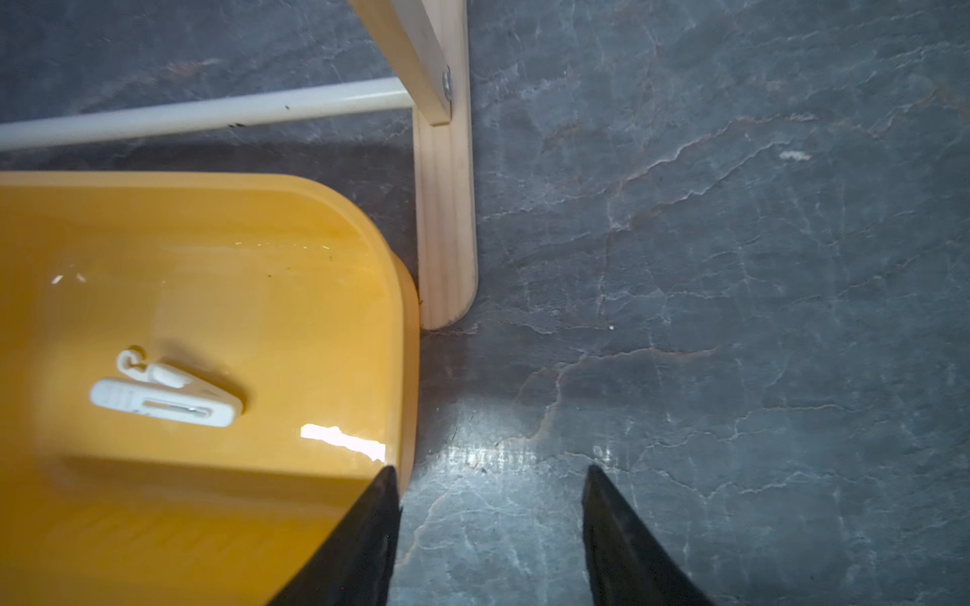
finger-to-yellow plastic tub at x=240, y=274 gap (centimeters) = 18
